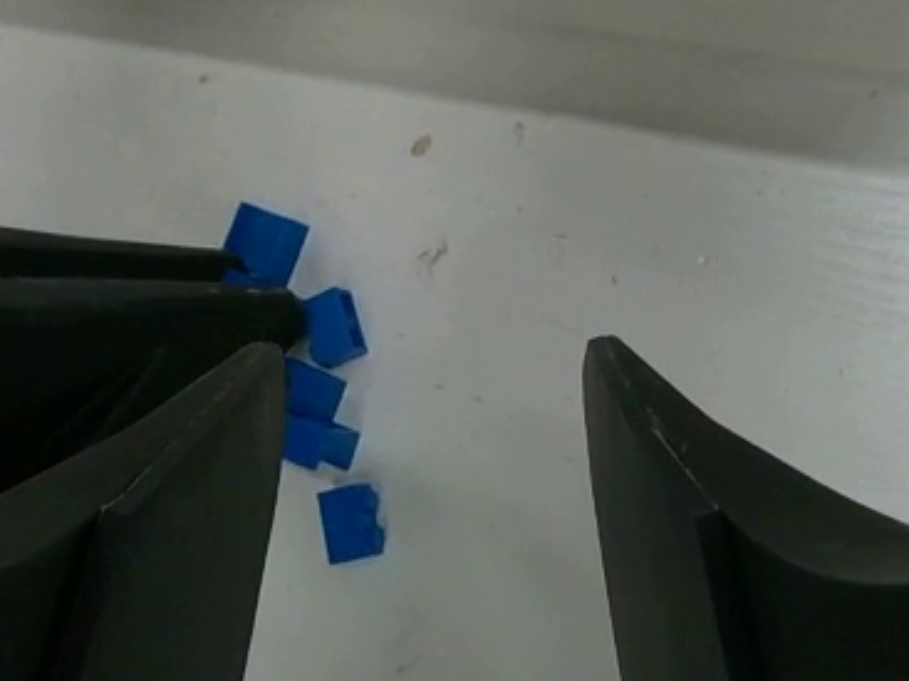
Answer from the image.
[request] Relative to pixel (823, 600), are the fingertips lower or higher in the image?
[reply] higher
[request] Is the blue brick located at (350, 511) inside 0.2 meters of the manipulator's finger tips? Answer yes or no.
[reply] yes
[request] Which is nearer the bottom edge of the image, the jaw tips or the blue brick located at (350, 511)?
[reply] the blue brick located at (350, 511)
